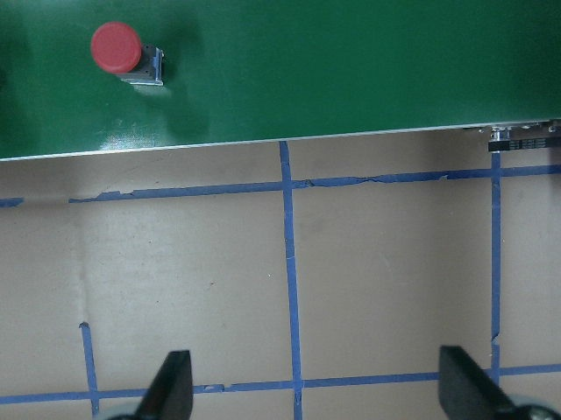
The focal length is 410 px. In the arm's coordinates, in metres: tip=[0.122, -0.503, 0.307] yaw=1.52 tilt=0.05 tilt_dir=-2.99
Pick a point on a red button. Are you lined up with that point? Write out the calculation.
Red button: at (116, 45)
Spot straight below the gripper: (296, 248)
Error right in the picture ≈ -0.139 m
Error up in the picture ≈ 0.182 m
Picture right, in the arm's axes = (cos(yaw), sin(yaw)) = (cos(1.52), sin(1.52)) = (0.051, 0.999)
Picture up, in the arm's axes = (-sin(yaw), cos(yaw)) = (-0.999, 0.051)
Move = error right × picture right + error up × picture up = -0.139 × (0.051, 0.999) + 0.182 × (-0.999, 0.051) = (-0.189, -0.130) m
Goal = tip + move = (0.122, -0.503) + (-0.189, -0.130) = (-0.067, -0.633) m
Length of the move = √((-0.189)² + (-0.130)²) = 0.229 m
Lined up (within 0.02 m)? 0.229 ≥ 0.02, so no
